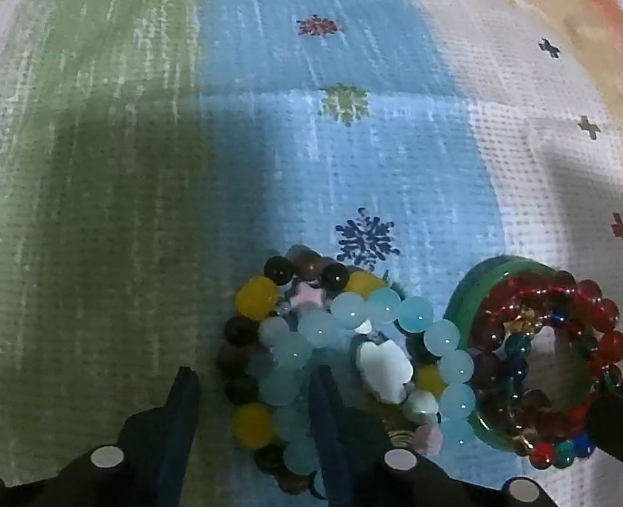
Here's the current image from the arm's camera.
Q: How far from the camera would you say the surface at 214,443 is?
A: The camera is 11.5 cm from the surface at 214,443.
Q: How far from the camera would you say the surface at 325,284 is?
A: The camera is 14.0 cm from the surface at 325,284.
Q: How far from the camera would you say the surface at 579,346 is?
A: The camera is 14.7 cm from the surface at 579,346.
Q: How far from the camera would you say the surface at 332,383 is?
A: The camera is 10.7 cm from the surface at 332,383.
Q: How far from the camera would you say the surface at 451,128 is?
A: The camera is 17.3 cm from the surface at 451,128.
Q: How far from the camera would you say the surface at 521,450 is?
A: The camera is 12.3 cm from the surface at 521,450.
